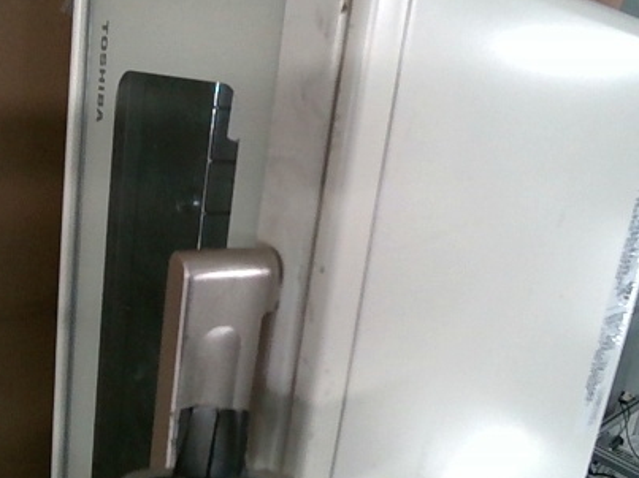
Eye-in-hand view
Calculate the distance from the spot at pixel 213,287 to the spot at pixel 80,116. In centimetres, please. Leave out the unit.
15.8
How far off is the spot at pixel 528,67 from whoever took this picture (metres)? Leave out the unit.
0.181
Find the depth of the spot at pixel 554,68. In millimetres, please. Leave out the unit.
190
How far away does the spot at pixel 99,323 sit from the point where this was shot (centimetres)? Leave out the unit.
26.2
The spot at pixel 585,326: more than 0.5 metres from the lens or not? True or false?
False.
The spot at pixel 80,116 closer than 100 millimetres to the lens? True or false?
False.
